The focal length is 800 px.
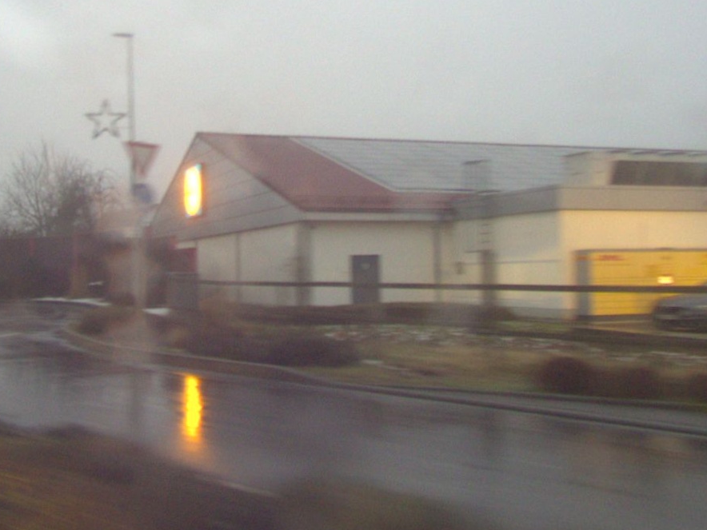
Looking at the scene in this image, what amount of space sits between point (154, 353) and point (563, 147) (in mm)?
19631

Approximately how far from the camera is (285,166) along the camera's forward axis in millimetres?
34353

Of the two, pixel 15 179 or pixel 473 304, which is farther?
pixel 15 179

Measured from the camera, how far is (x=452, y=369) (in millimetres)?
11504

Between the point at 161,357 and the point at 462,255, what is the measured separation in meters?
19.4

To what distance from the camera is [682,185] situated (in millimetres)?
29801

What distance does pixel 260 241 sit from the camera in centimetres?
3152

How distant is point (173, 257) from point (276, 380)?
1805 centimetres

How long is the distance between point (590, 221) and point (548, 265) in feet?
5.77

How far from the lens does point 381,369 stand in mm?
11373

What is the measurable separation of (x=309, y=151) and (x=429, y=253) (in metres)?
10.5

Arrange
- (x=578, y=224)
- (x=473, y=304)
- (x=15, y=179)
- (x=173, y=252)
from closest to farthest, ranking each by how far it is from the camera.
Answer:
(x=578, y=224) → (x=173, y=252) → (x=473, y=304) → (x=15, y=179)

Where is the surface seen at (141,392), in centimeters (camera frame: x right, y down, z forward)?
(-642, 379, 2369)

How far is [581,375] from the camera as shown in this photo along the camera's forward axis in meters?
9.77

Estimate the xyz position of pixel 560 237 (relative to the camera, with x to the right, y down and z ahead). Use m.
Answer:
(6.00, -0.80, 25.74)

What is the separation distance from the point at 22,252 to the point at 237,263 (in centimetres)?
1079

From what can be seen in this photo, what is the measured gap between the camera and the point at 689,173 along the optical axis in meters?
29.7

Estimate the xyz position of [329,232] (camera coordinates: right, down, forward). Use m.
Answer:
(-0.89, -1.12, 28.45)

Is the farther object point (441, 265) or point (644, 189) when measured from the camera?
point (441, 265)

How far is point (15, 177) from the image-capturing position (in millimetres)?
64210

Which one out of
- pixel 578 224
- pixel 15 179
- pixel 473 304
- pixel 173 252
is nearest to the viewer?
pixel 578 224

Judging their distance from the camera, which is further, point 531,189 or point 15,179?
point 15,179

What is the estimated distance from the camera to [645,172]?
28.9m
